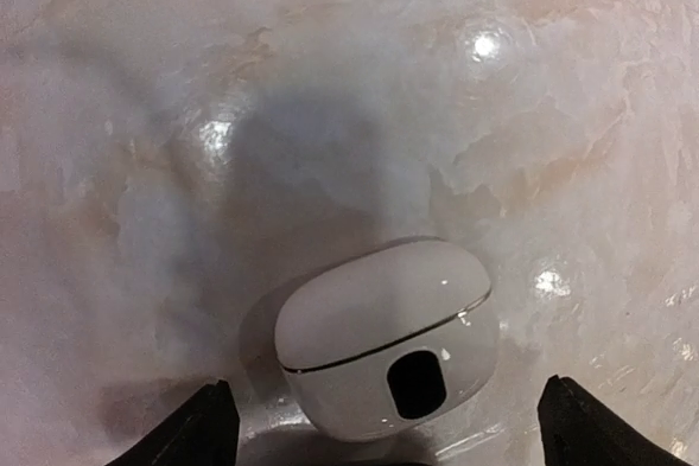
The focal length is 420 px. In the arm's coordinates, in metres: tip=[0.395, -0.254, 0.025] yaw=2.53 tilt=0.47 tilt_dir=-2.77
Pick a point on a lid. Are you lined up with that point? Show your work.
Lid: pixel (375, 300)
Going straight down, the gripper lands at: (385, 407)
Offset right in the picture: about -0.003 m
Offset up in the picture: about 0.029 m
Picture right, in the arm's axes = (cos(yaw), sin(yaw)) = (cos(2.53), sin(2.53)) = (-0.819, 0.574)
Picture up, in the arm's axes = (-sin(yaw), cos(yaw)) = (-0.574, -0.819)
Move = offset right * picture right + offset up * picture up = -0.003 * (-0.819, 0.574) + 0.029 * (-0.574, -0.819) = (-0.014, -0.025) m
Goal = tip + move = (0.395, -0.254) + (-0.014, -0.025) = (0.381, -0.279) m
Distance to move = sqrt((-0.014)^2 + (-0.025)^2) = 0.029 m
Lined up (within 0.02 m)? 0.029 >= 0.02, so no
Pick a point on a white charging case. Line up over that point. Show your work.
White charging case: pixel (386, 342)
Going straight down, the gripper lands at: (385, 407)
Offset right in the picture: about -0.001 m
Offset up in the picture: about 0.021 m
Picture right, in the arm's axes = (cos(yaw), sin(yaw)) = (cos(2.53), sin(2.53)) = (-0.819, 0.574)
Picture up, in the arm's axes = (-sin(yaw), cos(yaw)) = (-0.574, -0.819)
Move = offset right * picture right + offset up * picture up = -0.001 * (-0.819, 0.574) + 0.021 * (-0.574, -0.819) = (-0.011, -0.018) m
Goal = tip + move = (0.395, -0.254) + (-0.011, -0.018) = (0.384, -0.272) m
Distance to move = sqrt((-0.011)^2 + (-0.018)^2) = 0.021 m
Lined up before the move (within 0.02 m)? 0.021 >= 0.02, so no
